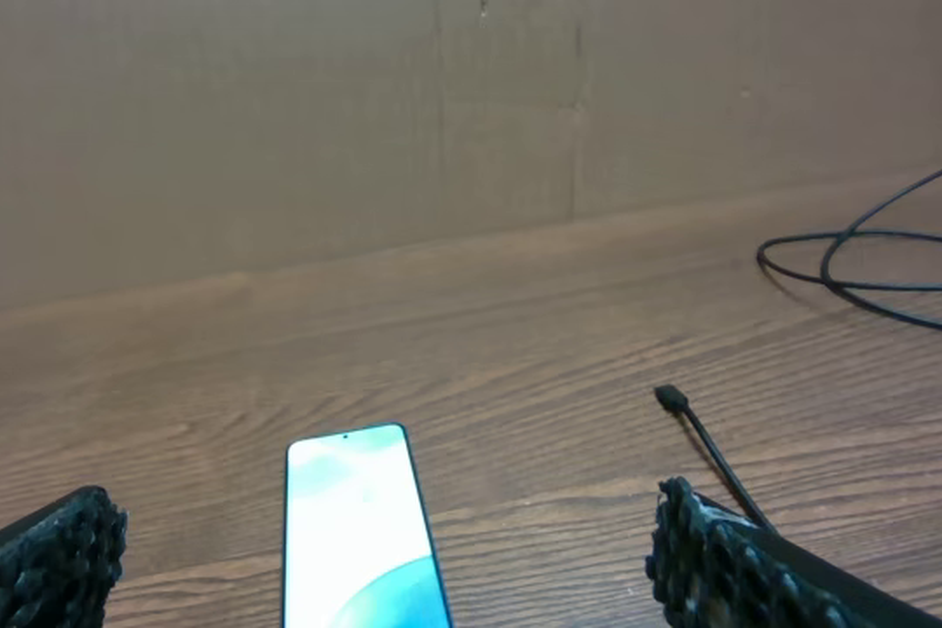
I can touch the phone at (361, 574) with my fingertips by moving 0.5 inches to the left, 6.2 inches down and 4.6 inches forward.
